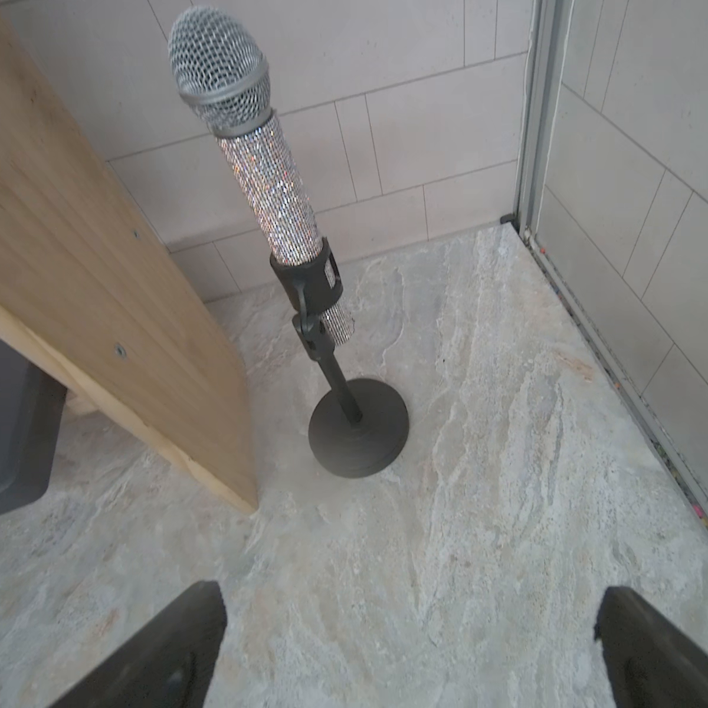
What distance is the black round-foot stand @ (353,451) from the camera at? (Unit: centimeters) Answer: 42.0
Which way must you shift to be aligned with the black round-foot stand @ (353,451): left or right? Answer: left
